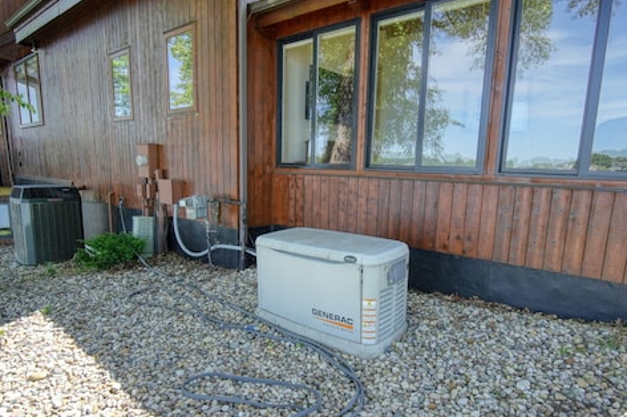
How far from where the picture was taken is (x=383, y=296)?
2.49 m

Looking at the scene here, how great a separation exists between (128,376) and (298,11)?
3.85 m

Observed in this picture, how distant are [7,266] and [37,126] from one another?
4872 mm

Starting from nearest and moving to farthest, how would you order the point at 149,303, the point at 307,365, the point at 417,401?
1. the point at 417,401
2. the point at 307,365
3. the point at 149,303

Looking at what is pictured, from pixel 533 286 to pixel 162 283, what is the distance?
12.6 ft

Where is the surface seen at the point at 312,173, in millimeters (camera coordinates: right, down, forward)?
(4, -412, 4535)

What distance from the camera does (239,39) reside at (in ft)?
14.6

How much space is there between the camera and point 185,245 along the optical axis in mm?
5450

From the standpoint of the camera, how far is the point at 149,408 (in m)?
2.06

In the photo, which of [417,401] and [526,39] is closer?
[417,401]

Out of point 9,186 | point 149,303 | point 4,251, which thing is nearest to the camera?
point 149,303

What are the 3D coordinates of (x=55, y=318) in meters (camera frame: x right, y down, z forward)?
(-2.29, 0.99, 3.36)

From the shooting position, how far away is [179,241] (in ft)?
17.2

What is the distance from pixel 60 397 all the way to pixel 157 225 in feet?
12.6

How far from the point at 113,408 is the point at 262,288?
51.9 inches

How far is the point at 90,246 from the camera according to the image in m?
5.05

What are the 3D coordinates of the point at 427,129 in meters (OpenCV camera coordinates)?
(1.13, -0.77, 3.67)

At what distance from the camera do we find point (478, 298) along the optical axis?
3309mm

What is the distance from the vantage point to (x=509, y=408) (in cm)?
193

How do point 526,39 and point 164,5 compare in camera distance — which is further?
point 164,5

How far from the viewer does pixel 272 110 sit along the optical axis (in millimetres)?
4927

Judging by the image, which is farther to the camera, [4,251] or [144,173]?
[4,251]

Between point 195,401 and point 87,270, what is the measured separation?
3.65 metres
